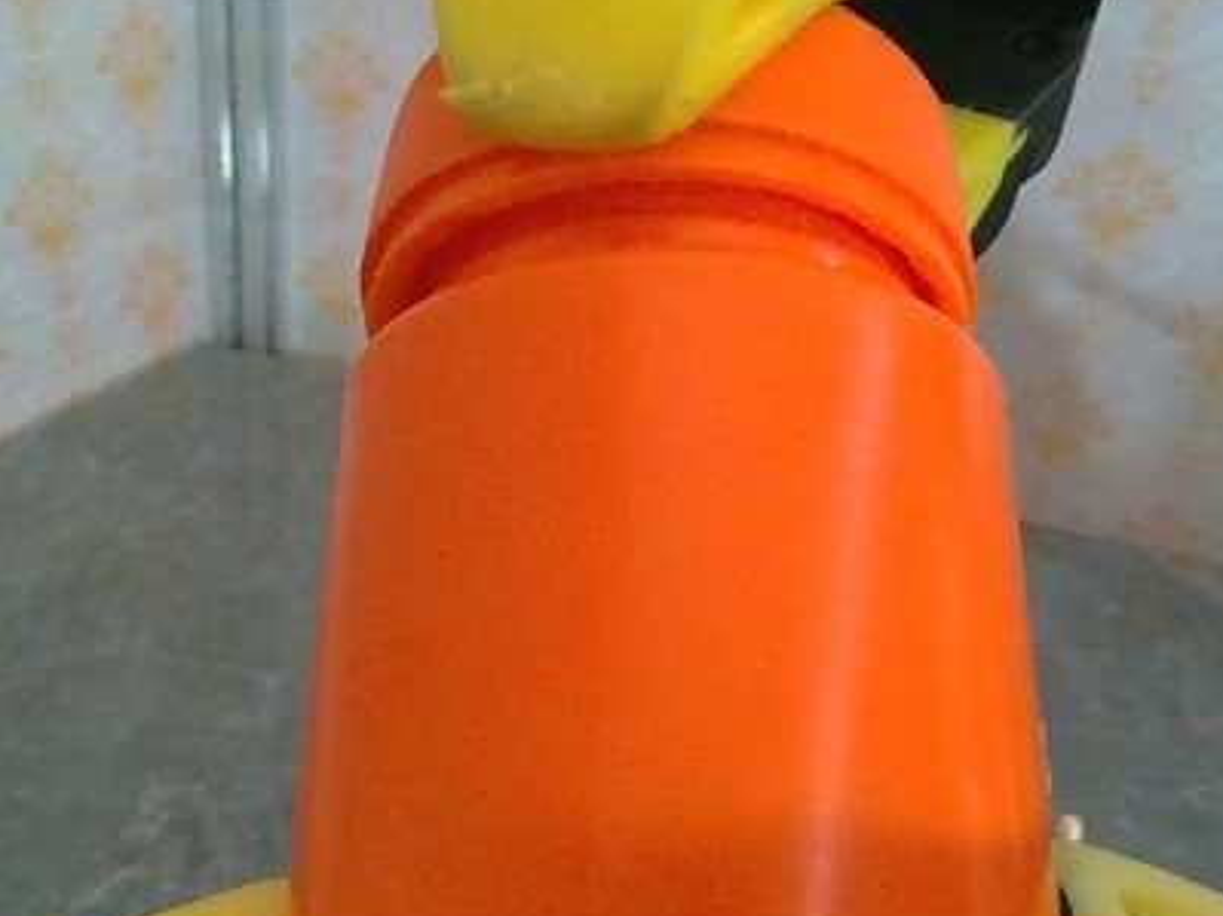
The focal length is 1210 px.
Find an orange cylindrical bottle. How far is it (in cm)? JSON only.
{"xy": [678, 902], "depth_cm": 6.0}
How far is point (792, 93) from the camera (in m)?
0.080
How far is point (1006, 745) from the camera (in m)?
0.073
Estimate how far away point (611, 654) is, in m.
0.065
